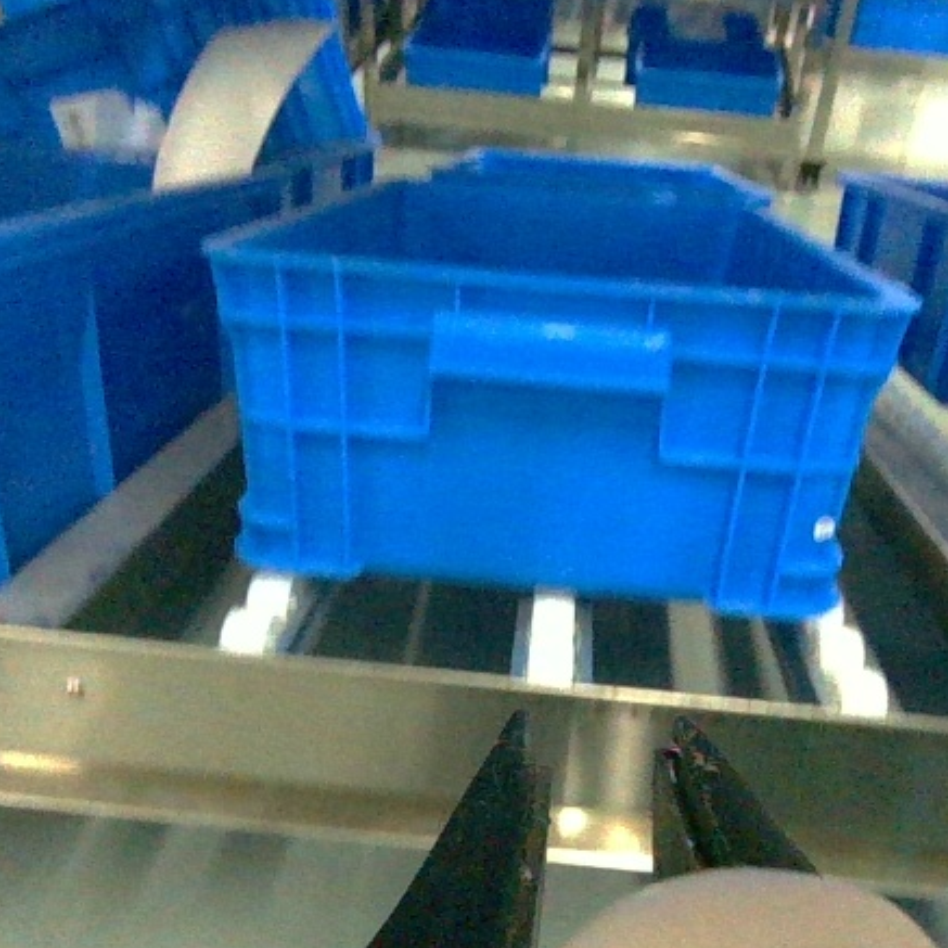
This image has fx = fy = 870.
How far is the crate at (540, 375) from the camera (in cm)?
39.3
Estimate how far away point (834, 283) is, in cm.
45.9
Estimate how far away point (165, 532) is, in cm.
45.3
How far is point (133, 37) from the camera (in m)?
0.725
